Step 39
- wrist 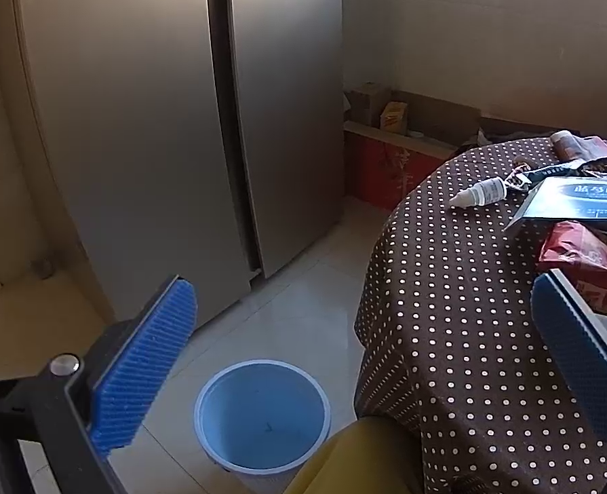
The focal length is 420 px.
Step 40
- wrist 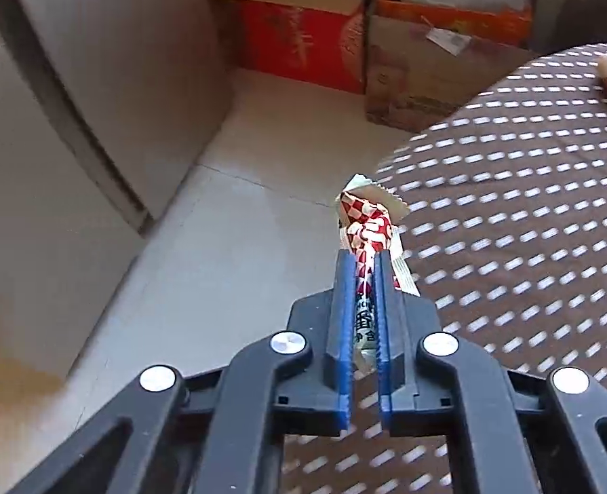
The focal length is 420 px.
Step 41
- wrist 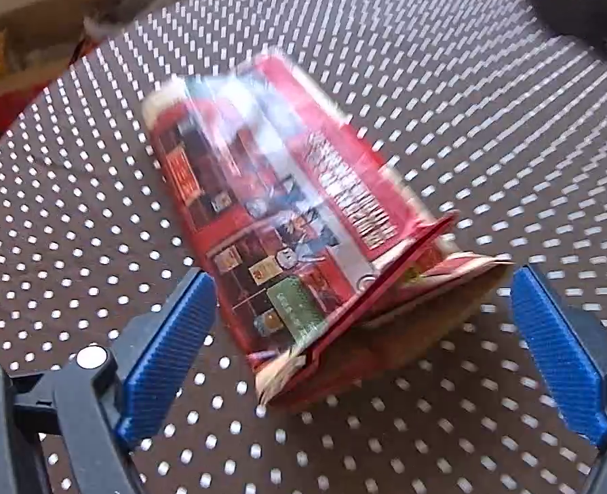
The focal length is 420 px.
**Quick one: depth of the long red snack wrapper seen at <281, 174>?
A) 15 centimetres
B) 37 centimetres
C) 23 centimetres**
A)

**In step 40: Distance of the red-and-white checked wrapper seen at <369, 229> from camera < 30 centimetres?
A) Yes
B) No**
A)

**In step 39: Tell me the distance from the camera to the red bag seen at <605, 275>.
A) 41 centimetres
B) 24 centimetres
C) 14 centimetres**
B)

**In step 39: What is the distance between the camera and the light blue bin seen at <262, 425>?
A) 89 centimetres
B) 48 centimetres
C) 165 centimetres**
A)

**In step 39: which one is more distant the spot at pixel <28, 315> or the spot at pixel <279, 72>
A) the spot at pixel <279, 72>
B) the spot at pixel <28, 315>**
B)

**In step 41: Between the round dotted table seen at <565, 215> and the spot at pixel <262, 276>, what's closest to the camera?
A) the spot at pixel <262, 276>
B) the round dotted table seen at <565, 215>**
A)

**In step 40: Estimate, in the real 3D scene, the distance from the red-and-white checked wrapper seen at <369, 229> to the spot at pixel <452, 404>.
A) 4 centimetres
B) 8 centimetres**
B)

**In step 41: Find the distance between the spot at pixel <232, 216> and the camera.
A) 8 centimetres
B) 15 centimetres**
B)

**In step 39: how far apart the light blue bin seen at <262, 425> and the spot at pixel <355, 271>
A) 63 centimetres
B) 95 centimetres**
A)

